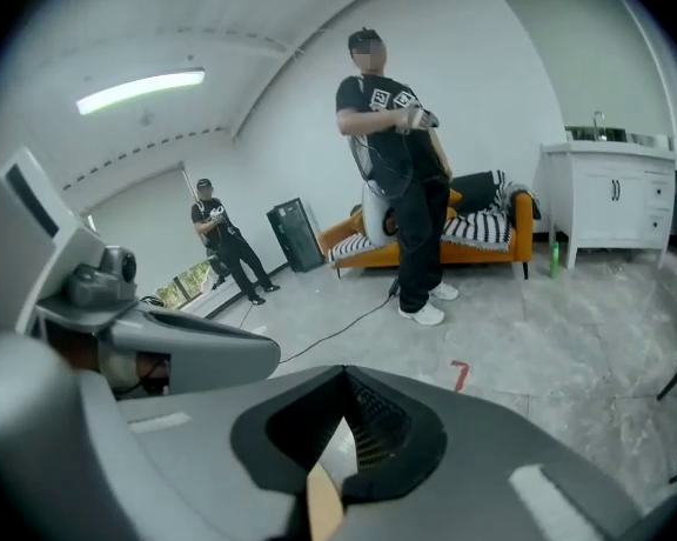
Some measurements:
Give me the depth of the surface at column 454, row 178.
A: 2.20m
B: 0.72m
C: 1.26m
C
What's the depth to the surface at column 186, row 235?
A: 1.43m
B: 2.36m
B
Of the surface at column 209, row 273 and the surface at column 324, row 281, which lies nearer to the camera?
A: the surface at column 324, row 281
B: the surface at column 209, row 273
A
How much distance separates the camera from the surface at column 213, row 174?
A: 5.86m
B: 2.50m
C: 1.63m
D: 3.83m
B
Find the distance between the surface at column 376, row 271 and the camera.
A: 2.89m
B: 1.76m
B
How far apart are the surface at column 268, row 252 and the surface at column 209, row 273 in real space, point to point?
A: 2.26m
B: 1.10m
B
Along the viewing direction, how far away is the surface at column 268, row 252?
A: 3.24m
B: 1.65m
A
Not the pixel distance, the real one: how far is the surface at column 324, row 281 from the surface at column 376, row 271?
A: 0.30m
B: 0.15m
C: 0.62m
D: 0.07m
C
